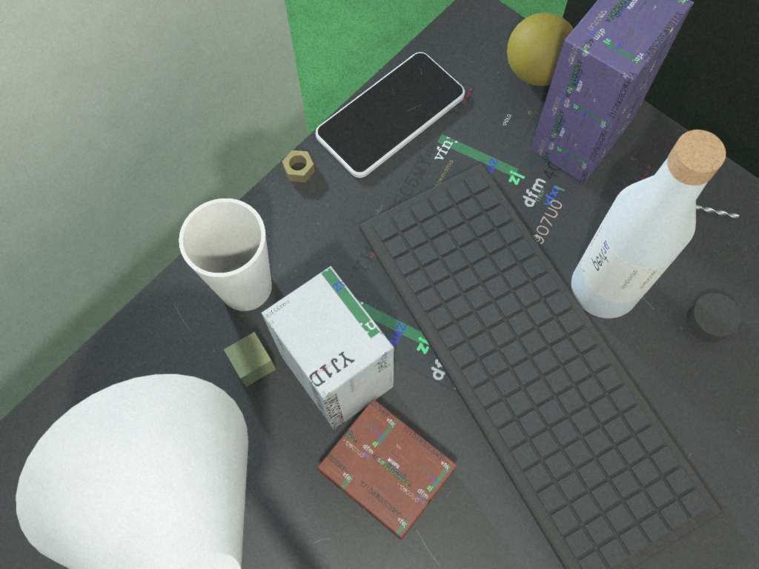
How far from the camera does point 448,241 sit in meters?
0.698

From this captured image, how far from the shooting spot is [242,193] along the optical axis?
58.62 inches

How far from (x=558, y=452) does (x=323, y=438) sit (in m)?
0.191

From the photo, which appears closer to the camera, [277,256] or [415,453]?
[415,453]

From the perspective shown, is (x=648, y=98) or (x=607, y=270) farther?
(x=648, y=98)

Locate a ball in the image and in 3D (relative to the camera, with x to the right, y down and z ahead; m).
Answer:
(537,47), at (0.144, -0.216, 0.721)

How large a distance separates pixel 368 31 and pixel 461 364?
1.194 m

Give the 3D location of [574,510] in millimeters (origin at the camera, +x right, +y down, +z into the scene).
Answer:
(152, 175, 614)

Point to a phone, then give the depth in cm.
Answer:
[390,114], 75.7 cm

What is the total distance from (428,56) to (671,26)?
250 millimetres

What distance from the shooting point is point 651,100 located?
1167mm

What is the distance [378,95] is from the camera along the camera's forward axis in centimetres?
76.5

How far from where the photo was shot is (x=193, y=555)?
36.6 cm

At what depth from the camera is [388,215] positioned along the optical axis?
71.2cm

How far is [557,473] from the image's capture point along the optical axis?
2.049 ft

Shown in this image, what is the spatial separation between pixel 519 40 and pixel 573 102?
0.368 ft

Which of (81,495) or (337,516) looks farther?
(337,516)

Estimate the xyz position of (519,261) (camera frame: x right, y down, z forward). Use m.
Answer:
(0.123, -0.020, 0.693)

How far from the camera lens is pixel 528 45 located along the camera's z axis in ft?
2.375
